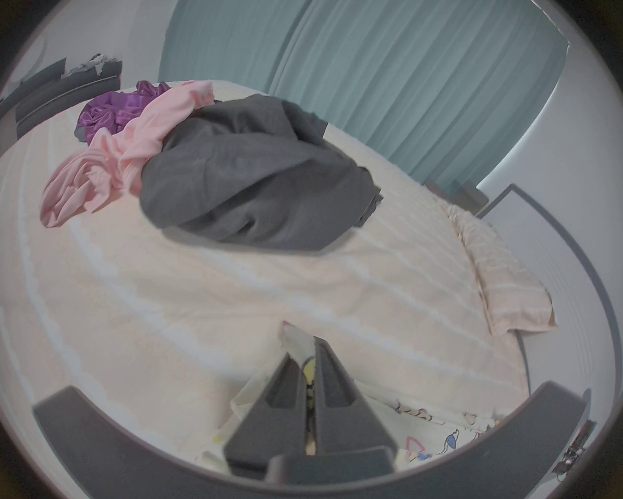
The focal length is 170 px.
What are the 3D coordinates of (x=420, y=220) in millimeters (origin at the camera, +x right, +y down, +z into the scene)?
(315, -84, 447)

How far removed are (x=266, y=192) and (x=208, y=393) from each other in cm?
15.1

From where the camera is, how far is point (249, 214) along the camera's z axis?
126 millimetres

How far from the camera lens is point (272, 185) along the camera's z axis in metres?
0.130

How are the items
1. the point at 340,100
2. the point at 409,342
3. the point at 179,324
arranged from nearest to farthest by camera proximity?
the point at 179,324, the point at 409,342, the point at 340,100

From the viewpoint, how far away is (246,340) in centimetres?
11.5

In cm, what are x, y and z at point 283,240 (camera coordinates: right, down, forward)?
(-2.7, -0.9, 16.4)

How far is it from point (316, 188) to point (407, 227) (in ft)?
1.012

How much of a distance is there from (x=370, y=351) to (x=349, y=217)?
0.452ft

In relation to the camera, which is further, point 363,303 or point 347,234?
point 347,234

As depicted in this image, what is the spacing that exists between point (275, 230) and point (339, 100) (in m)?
1.320

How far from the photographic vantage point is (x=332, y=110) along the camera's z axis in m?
1.021

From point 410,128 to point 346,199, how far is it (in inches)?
51.32

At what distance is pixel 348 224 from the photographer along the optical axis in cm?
18.1

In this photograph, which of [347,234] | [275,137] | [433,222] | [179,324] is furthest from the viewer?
[433,222]

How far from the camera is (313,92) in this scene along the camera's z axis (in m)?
0.960

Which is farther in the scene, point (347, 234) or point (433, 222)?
point (433, 222)

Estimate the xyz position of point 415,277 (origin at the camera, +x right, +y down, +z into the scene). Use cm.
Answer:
(17.0, 4.6, 25.5)

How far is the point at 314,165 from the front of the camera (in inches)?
5.12

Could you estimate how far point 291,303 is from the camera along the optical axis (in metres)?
0.148

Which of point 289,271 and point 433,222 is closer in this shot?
point 289,271

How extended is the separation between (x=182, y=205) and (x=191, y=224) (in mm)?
21

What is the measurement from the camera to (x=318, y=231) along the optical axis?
0.562 feet
